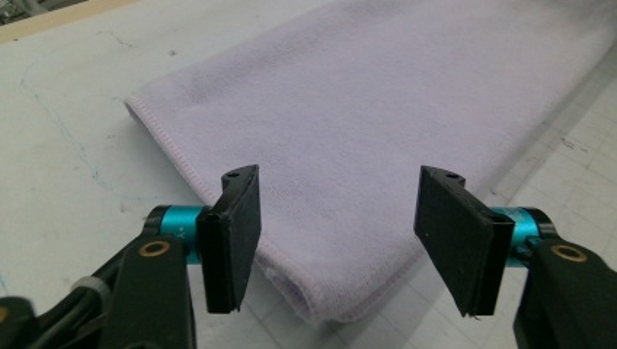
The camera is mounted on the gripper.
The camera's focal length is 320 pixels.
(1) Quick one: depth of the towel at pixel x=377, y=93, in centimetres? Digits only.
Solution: 22.1
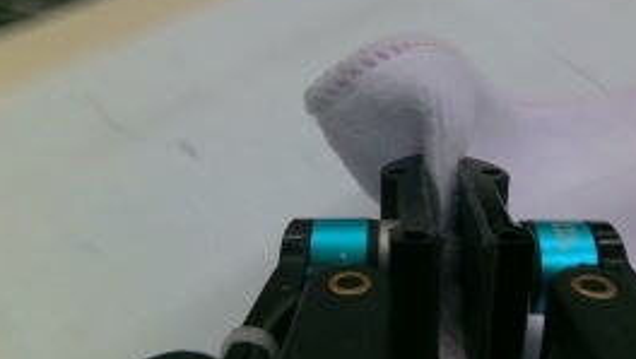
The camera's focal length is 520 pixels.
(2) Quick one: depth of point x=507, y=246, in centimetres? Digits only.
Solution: 7.5
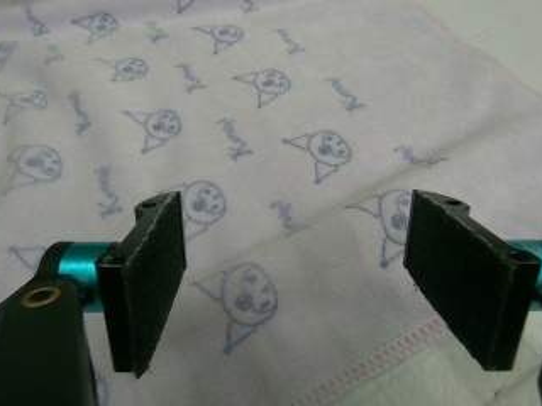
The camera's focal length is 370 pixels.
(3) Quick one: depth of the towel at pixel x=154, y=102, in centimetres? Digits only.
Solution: 18.4
